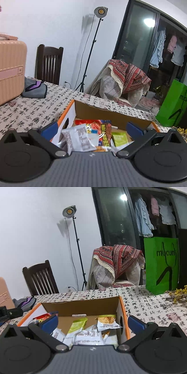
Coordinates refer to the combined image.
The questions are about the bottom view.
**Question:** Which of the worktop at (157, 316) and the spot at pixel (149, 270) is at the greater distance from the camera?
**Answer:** Looks like the spot at pixel (149, 270).

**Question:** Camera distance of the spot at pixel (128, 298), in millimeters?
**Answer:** Maybe 478 millimeters.

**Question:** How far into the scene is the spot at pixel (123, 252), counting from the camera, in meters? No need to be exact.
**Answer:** Looks like 1.02 meters.

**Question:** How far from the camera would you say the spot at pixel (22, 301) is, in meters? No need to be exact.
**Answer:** That's 0.56 meters.

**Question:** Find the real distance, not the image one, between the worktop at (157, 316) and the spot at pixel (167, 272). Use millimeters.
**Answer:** Best guess: 240 millimeters.

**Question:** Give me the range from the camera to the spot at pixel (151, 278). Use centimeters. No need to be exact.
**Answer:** It's 47 centimeters away.

